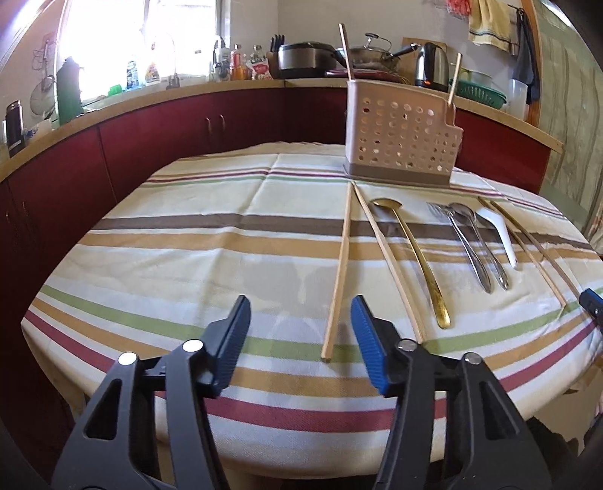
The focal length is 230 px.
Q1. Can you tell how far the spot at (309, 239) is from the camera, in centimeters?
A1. 21.0

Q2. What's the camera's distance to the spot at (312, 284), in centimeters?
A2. 16.7

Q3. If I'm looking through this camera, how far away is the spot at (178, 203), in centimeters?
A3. 27.2

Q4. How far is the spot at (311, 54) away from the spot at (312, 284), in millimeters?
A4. 1166

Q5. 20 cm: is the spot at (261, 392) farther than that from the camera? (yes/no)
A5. no

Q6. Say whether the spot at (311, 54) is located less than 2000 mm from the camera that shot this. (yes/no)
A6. yes

